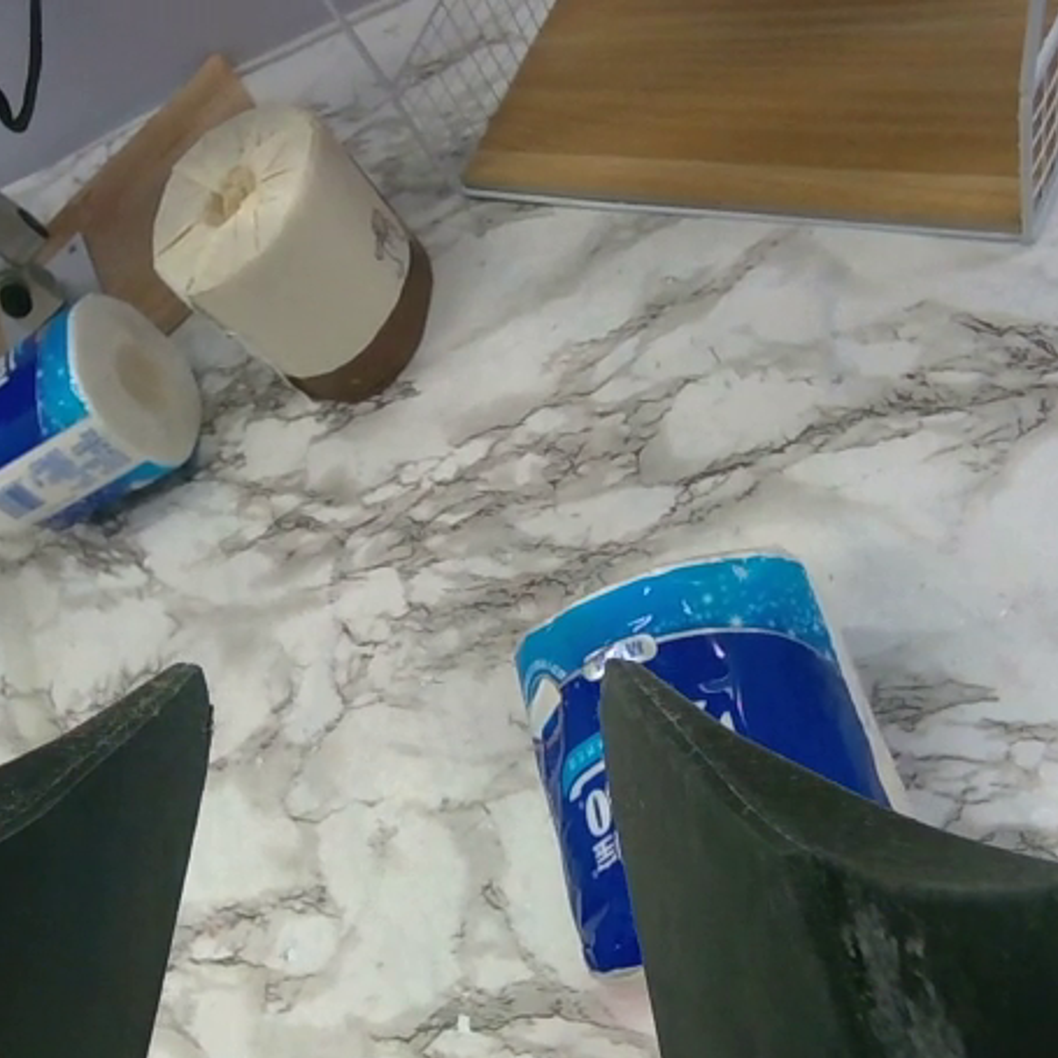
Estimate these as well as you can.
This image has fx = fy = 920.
**Seen from behind a backlit sign showing this photo, does the blue pack at pixel (735, 628) appear to the right or left of the plain cream roll at pixel (280, 242)?**
left

**Would the left-right distance between the blue pack at pixel (735, 628) and the plain cream roll at pixel (280, 242) start shrinking if the blue pack at pixel (735, 628) rolled toward the right of the picture?**
no

**Suppose the blue pack at pixel (735, 628) and the plain cream roll at pixel (280, 242) were shifted, keeping their distances from the camera, so it looked straight through both. Which would be in front, the blue pack at pixel (735, 628) or the plain cream roll at pixel (280, 242)?**
the blue pack

